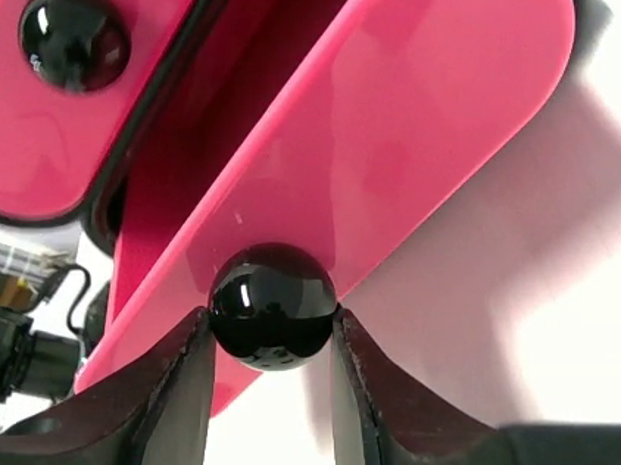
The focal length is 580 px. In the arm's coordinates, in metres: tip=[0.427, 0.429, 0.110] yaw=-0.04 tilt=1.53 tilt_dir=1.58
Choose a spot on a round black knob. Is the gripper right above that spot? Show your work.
Round black knob: pixel (274, 302)
Going straight down, the gripper lands at: (274, 320)
Error right in the image ~ 0.015 m
Error up in the image ~ -0.005 m (as if seen from straight overhead; perspective puts the point's pixel above the landing spot)
Image right, in the arm's axes = (cos(yaw), sin(yaw)) = (cos(-0.04), sin(-0.04)) = (0.999, -0.040)
Image up, in the arm's axes = (-sin(yaw), cos(yaw)) = (0.040, 0.999)
Move = error right * image right + error up * image up = 0.015 * (0.999, -0.040) + (-0.005) * (0.040, 0.999) = (0.015, -0.006) m
Goal = tip + move = (0.427, 0.429) + (0.015, -0.006) = (0.442, 0.423) m
Length of the move = sqrt(0.015**2 + (-0.006)**2) = 0.016 m
Lined up (within 0.02 m)? 0.016 < 0.02, so yes
